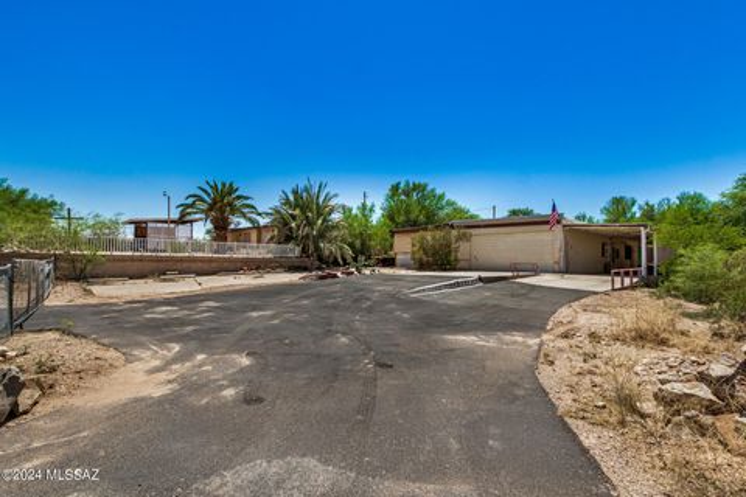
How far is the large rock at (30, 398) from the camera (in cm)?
407.0
